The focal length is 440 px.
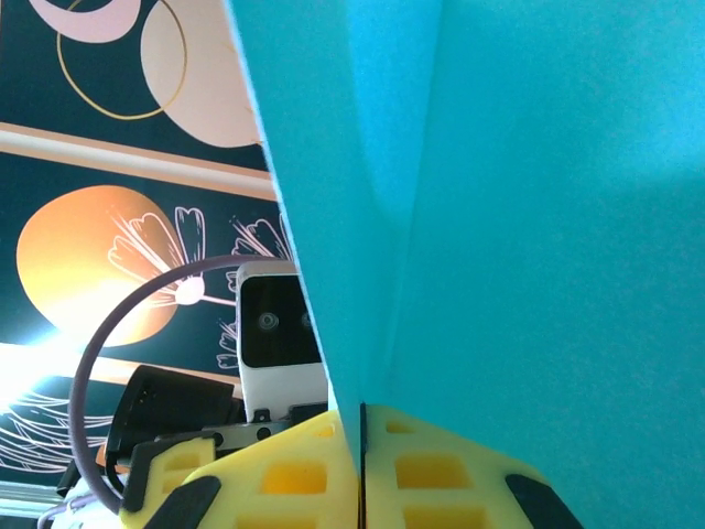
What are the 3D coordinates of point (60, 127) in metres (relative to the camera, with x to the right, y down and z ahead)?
(-0.427, -0.207, 0.629)

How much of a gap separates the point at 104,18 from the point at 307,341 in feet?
2.17

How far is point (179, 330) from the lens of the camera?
70.2 cm

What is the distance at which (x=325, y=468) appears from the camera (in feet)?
0.22

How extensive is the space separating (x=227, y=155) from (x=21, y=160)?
29.4 centimetres

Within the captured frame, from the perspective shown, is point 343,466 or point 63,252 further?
point 63,252

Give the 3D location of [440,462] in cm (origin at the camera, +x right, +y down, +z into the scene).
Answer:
(1.4, 3.1, 7.0)

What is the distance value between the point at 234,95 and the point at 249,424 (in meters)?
0.59

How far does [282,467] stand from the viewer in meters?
0.07

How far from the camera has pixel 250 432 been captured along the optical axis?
188mm

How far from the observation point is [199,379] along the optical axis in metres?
0.26

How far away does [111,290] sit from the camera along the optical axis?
0.68 meters

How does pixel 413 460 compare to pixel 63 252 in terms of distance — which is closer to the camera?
pixel 413 460

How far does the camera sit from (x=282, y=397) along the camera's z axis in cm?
20.7

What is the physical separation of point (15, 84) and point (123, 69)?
0.482 feet

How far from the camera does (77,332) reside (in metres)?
0.69
